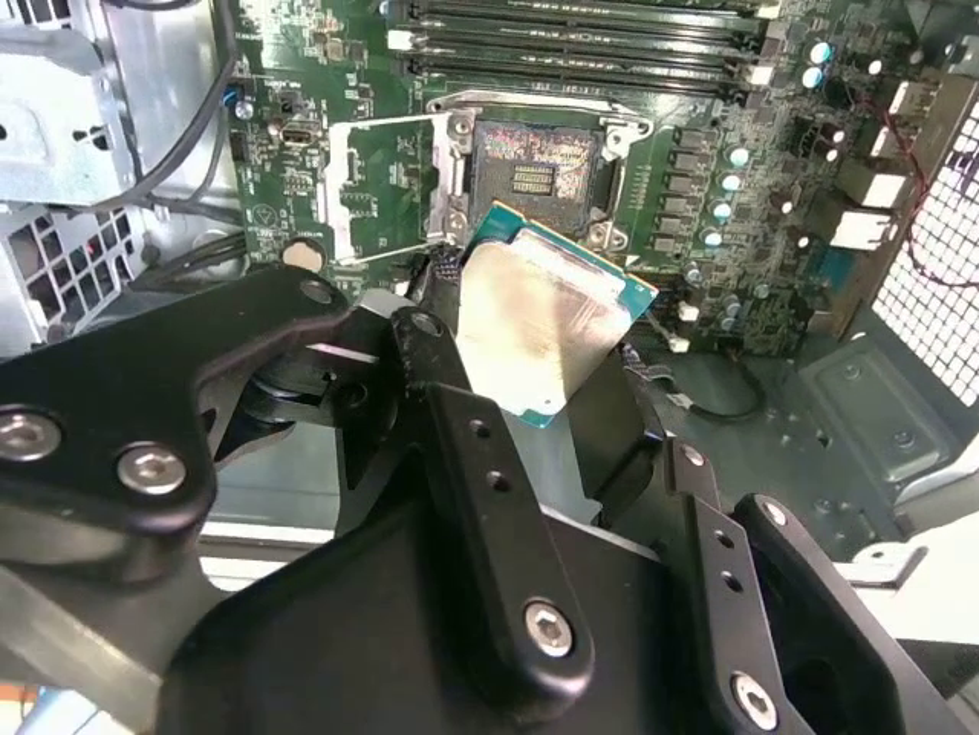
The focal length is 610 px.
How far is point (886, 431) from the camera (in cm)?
24.3
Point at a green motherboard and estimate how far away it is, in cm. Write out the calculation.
Pixel: (689, 138)
Edge pixels: (237, 177), (904, 177)
Size in pixels = 904 − 237 = 667 px
Actual size ≈ 30.2 cm
Distance = focal length × actual size / size in pixels = 610 × 30.2 / 667 = 27.6 cm
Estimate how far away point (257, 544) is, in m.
0.219
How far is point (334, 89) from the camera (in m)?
0.268
